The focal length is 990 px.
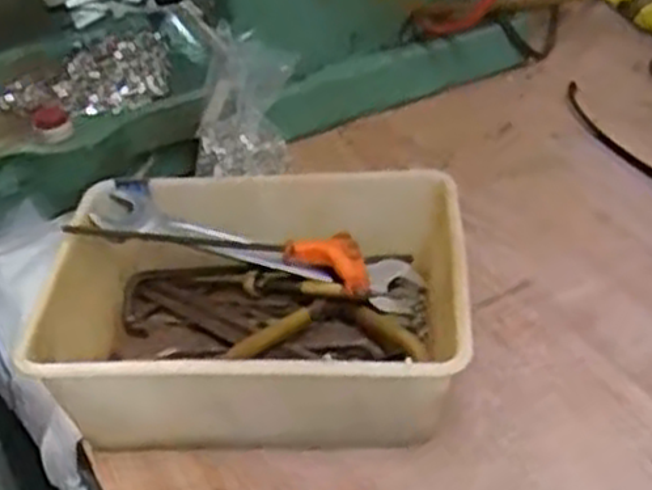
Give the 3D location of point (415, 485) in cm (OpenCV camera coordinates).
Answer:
(4.1, 11.0, 45.7)

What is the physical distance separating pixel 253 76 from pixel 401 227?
143 mm

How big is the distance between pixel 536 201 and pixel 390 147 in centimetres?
12.5

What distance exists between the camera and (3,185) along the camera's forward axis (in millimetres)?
588

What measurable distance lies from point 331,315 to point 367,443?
7.9 cm

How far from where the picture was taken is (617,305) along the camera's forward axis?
0.538m

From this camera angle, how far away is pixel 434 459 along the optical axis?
46.9 cm

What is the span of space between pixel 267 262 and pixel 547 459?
0.177 meters

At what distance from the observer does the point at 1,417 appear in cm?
154.2

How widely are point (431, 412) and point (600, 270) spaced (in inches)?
6.39

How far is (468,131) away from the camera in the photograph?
0.687m

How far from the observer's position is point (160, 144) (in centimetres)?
61.6

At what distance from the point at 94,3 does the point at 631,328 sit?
0.526 meters

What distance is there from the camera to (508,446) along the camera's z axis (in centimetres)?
47.1

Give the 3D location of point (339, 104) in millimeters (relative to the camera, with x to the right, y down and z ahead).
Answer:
(10, -101, 705)

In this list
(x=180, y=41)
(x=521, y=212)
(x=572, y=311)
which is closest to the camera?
(x=572, y=311)

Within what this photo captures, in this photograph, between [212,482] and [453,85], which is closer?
[212,482]

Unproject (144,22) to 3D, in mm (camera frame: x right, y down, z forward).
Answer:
(-133, -163, 716)

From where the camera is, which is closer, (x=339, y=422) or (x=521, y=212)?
(x=339, y=422)

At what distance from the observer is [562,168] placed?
64.7 centimetres

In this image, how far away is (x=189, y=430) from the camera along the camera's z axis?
0.468 metres

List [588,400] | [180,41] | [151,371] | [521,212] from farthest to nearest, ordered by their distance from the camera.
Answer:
[180,41]
[521,212]
[588,400]
[151,371]
